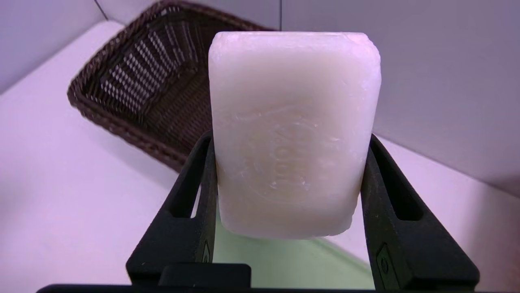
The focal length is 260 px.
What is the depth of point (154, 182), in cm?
34.5
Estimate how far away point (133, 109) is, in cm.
36.5
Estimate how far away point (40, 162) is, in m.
0.37
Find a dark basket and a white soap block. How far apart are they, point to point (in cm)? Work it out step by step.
Dark basket: at (138, 92), depth: about 36.9 cm
White soap block: at (295, 80), depth: about 9.0 cm
Gap in the image plane: about 19.3 cm
Depth gap = 36.9 - 9.0 = 27.9 cm
Total distance = sqrt(gap in the image plane^2 + depth gap^2) = sqrt(19.3^2 + 27.9^2) = 33.9 cm
